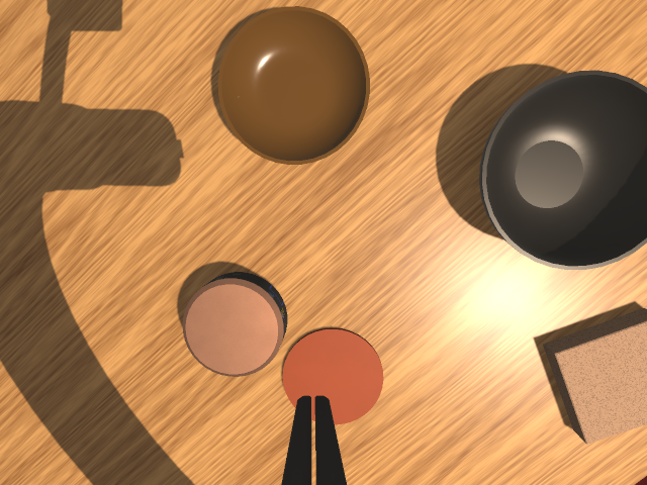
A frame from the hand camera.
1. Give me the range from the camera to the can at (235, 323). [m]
0.354 m
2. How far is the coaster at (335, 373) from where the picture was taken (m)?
0.389 m
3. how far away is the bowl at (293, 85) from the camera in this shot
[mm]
357 mm
